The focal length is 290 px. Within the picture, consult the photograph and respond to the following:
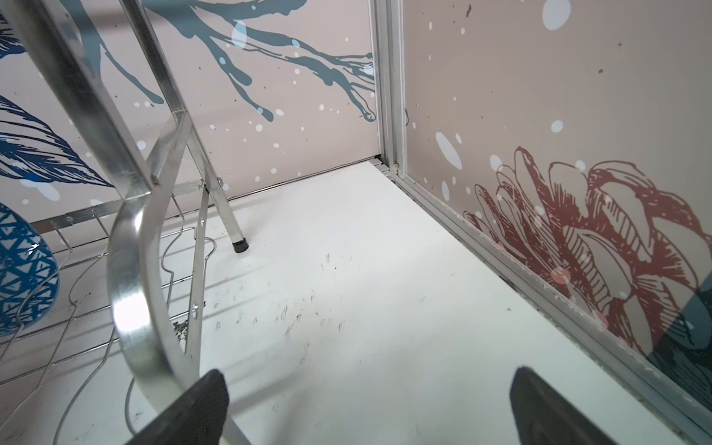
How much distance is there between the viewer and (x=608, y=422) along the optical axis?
6.74 inches

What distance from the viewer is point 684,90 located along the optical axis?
0.17m

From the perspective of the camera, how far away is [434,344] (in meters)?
0.23

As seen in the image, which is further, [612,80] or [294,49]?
[294,49]

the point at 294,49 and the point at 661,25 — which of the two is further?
the point at 294,49

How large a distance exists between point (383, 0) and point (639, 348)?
481 mm

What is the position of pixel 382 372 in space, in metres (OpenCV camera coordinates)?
(0.020, 0.104, 0.215)

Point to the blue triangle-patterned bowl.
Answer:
(1, 267)

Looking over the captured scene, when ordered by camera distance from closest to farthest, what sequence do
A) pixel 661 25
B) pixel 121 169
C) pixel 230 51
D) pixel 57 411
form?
pixel 121 169 < pixel 661 25 < pixel 57 411 < pixel 230 51

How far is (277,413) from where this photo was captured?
20.4 centimetres

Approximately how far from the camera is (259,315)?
271 mm

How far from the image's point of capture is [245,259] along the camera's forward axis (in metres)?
0.34

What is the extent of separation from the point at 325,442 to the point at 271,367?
6.9 centimetres

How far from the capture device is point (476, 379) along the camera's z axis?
20.2 centimetres

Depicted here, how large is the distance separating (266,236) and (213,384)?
287 millimetres

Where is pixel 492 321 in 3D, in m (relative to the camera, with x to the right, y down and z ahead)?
(0.113, 0.076, 0.234)

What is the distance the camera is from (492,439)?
174 mm

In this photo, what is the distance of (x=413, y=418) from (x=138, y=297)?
17.1cm
